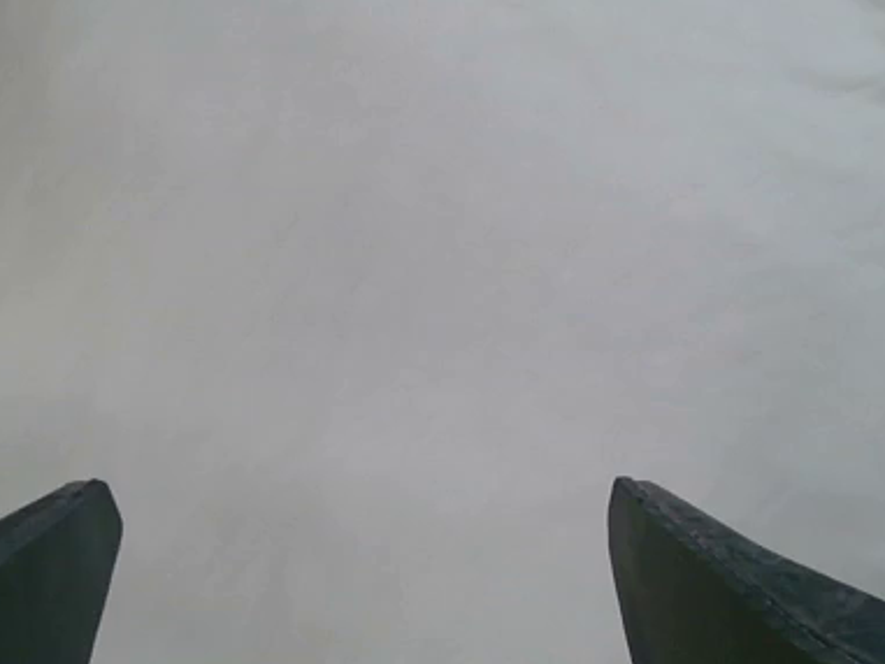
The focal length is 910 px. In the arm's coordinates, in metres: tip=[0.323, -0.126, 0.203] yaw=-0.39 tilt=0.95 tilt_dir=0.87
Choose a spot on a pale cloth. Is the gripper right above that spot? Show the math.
Pale cloth: at (356, 196)
Where the gripper would land: (170, 444)
Gap right in the image ≈ 0.071 m
Gap up in the image ≈ 0.094 m
Image right, in the arm's axes = (cos(yaw), sin(yaw)) = (cos(-0.39), sin(-0.39)) = (0.925, -0.380)
Image up, in the arm's axes = (-sin(yaw), cos(yaw)) = (0.380, 0.925)
Move = gap right × image right + gap up × image up = 0.071 × (0.925, -0.380) + 0.094 × (0.380, 0.925) = (0.101, 0.060) m
Goal = tip + move = (0.323, -0.126) + (0.101, 0.060) = (0.424, -0.066) m
Distance to move = √(0.101² + 0.060²) = 0.117 m
Lined up (within 0.02 m)? 0.117 ≥ 0.02, so no
